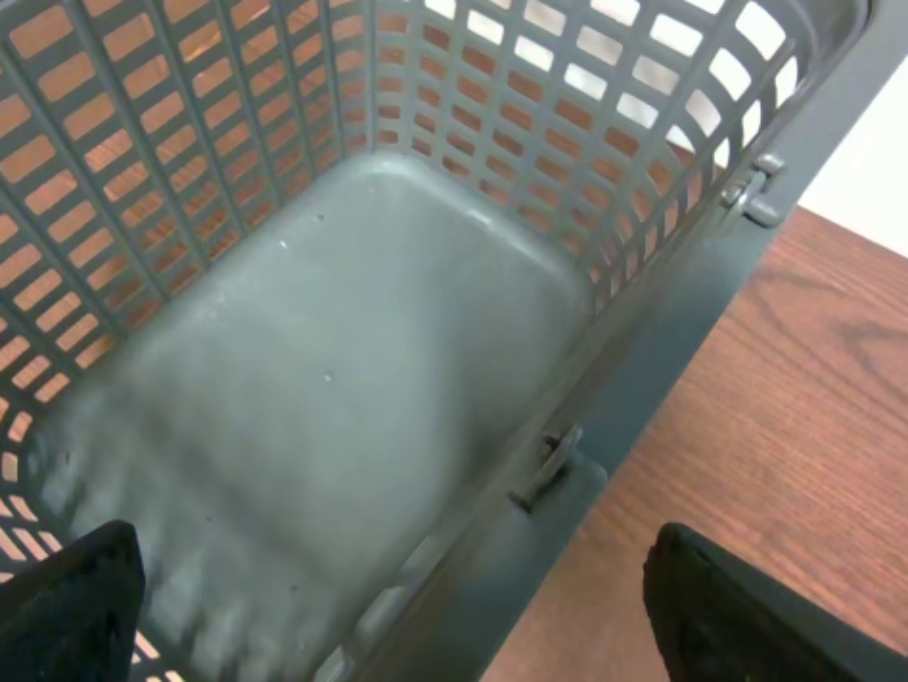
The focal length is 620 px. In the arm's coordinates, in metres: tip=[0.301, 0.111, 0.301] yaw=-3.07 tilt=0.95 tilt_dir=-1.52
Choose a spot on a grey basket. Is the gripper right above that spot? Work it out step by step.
Grey basket: at (399, 209)
Where the gripper would land: (369, 642)
Gap right in the picture ≈ 0.015 m
Gap up in the picture ≈ 0.306 m
Picture right, in the arm's axes = (cos(yaw), sin(yaw)) = (cos(-3.07), sin(-3.07)) = (-0.997, -0.072)
Picture up, in the arm's axes = (-sin(yaw), cos(yaw)) = (0.072, -0.997)
Move = gap right · picture right + gap up · picture up = 0.015 · (-0.997, -0.072) + 0.306 · (0.072, -0.997) = (0.007, -0.306) m
Target = tip + move = (0.301, 0.111) + (0.007, -0.306) = (0.308, -0.195) m
Length of the move = √(0.007² + (-0.306)²) = 0.306 m
Lined up (within 0.02 m)? 0.306 ≥ 0.02, so no
